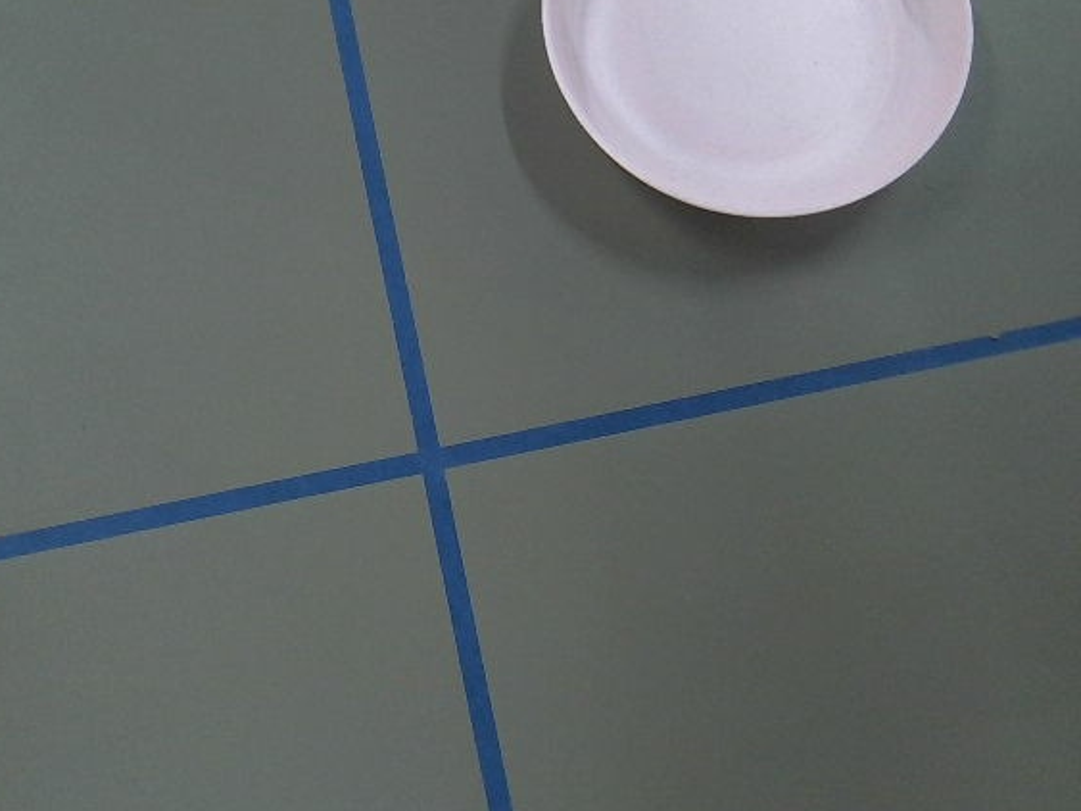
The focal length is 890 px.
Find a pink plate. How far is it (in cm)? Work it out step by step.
Position in the image: (753, 64)
Edges: (555, 78), (966, 78)
Apparent size = 966 - 555 = 411 px
Actual size: about 18.9 cm
Distance from the camera = focal length * actual size / apparent size = 890 * 18.9 / 411 = 40.9 cm
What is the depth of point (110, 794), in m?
0.385
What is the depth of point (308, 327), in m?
0.416
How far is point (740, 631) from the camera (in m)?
0.397
